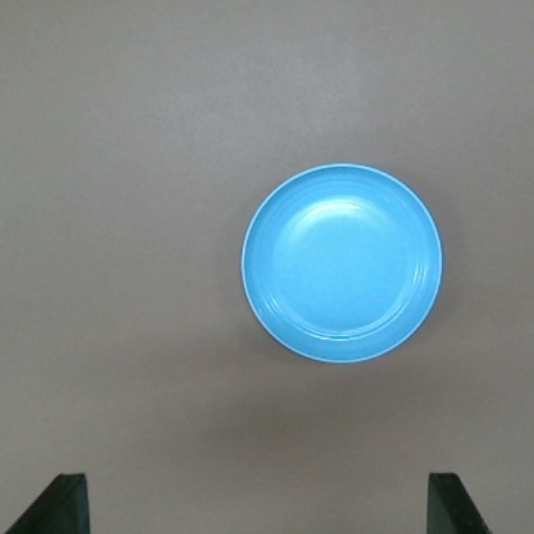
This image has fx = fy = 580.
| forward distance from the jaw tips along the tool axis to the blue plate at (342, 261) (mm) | 425 |
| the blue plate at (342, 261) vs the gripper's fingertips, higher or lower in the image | higher |
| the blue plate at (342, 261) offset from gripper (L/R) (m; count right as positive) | 0.06 |
